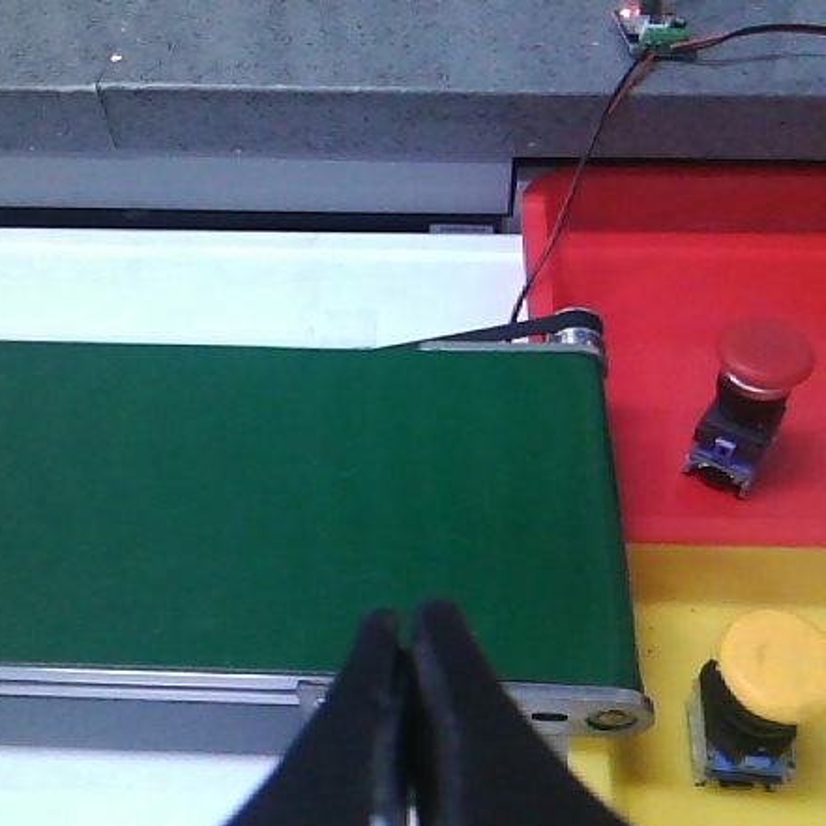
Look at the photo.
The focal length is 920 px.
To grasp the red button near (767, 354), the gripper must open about 3.6 centimeters.
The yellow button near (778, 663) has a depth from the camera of 29.0 centimeters.
